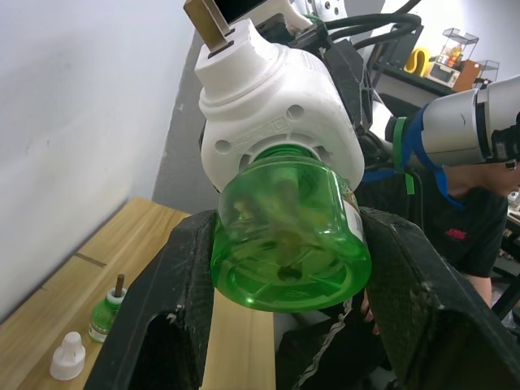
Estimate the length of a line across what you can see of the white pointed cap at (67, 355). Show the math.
Real span ≈ 2.8 cm
Edges: (55, 352), (84, 361)
Span in pixels = √((84 − 55)² + (361 − 352)²) = 30 px
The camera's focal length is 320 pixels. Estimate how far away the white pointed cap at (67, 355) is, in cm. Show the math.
Distance from the camera = focal length × real span / span in pixels = 320 × 2.8 / 30 = 29.9 cm
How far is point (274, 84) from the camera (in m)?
0.097
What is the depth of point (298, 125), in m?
0.101
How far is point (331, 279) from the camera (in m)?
0.085
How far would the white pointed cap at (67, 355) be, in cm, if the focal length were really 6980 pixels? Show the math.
Distance from the camera = focal length × real span / span in pixels = 6980 × 2.8 / 30 = 651.5 cm
